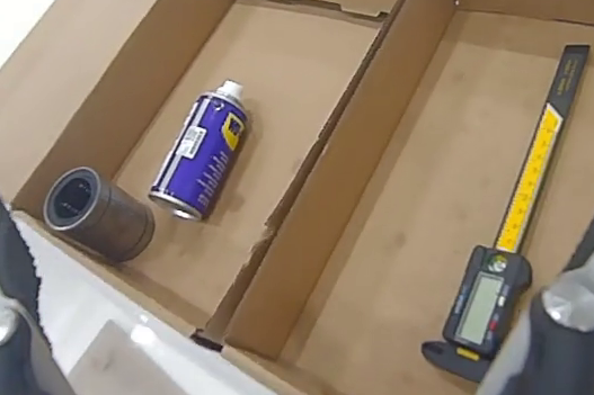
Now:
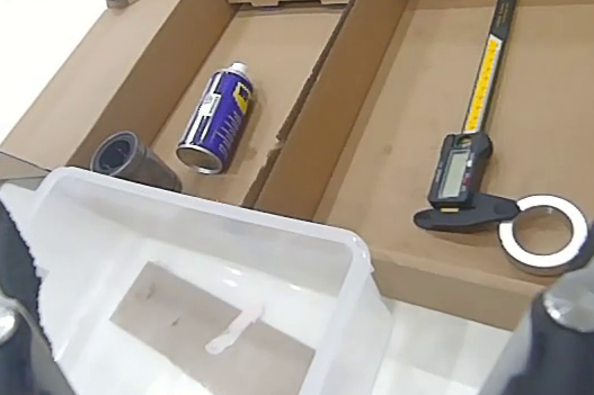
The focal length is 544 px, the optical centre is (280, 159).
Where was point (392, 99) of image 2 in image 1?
[414, 167]
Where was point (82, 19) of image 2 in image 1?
out of view
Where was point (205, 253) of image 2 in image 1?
[173, 330]
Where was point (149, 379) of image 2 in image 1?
out of view
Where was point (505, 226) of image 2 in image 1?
out of view
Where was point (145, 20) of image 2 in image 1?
out of view
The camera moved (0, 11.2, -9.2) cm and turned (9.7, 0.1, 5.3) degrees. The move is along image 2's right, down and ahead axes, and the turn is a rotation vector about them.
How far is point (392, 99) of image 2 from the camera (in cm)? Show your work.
Match in image 1: (414, 167)
Lens distortion: small
Without the rotation = (414, 167) rotated by (-9.7, -0.1, -5.3) degrees = (419, 247)
Disparity in y = 247 - 99 = 148 px
Pixels from centre = 247 - 159 = 88 px
Depth = (focal length * move down - pixels from centre * move ahead) / disparity = (544 * 11.2 - 88 * (-9.2)) / 148 = (6092.8 - (-809.6)) / 148 = 6902.4 / 148 = 46.6 cm
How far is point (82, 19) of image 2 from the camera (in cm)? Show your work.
Match in image 1: out of view, so can't triangulate
Depth by eye ≈ 83.8 cm
